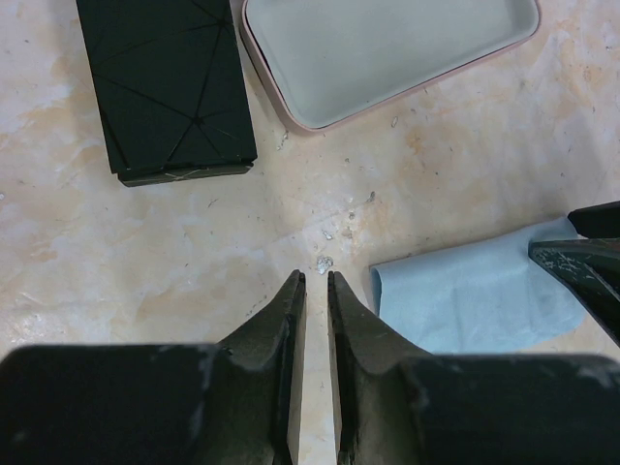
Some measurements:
Is the spot at (45, 131) more remote from the camera than the spot at (593, 147)? (Y/N) Answer: N
what depth is the spot at (58, 105) at
Tell me briefly. Answer: Roughly 15.8 centimeters from the viewpoint.
Depth-wise, which is further back, the spot at (460, 96) or the spot at (72, 184)? Tell me briefly. Answer: That's the spot at (460, 96).
Depth of the spot at (308, 35) from the viewer? Tell me briefly. Answer: It's 18.6 centimeters away.
How far is the spot at (387, 39) from where the picture was taken? Tell me briefly. Answer: Maybe 19.8 centimeters.
Quick check: how far is the spot at (58, 105) from the spot at (387, 39)? Tell me briefly. Answer: Around 16.0 centimeters, point to point.
